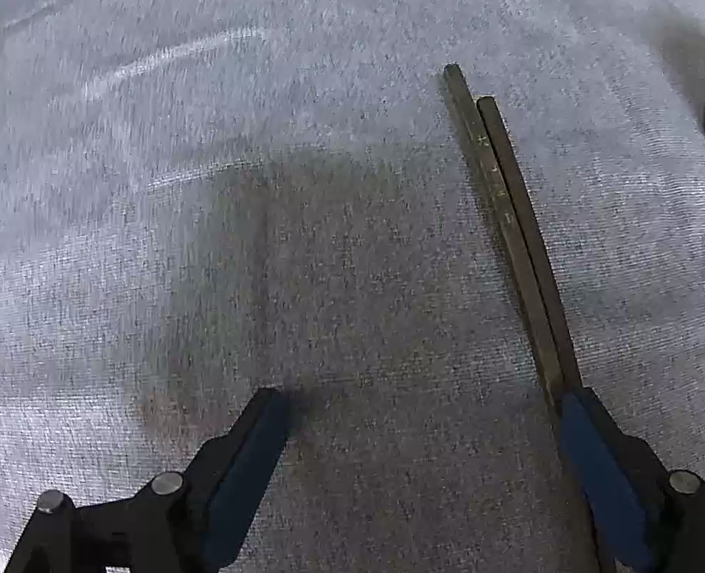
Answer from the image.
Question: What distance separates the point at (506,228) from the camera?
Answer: around 13.5 centimeters

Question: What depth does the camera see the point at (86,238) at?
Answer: around 14.7 centimeters

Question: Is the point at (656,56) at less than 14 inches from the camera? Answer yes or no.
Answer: yes

